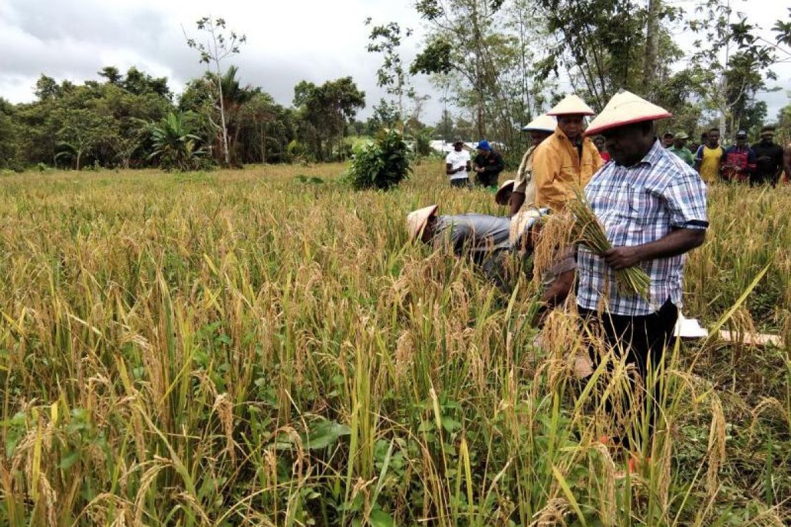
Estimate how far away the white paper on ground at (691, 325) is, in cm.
250.4
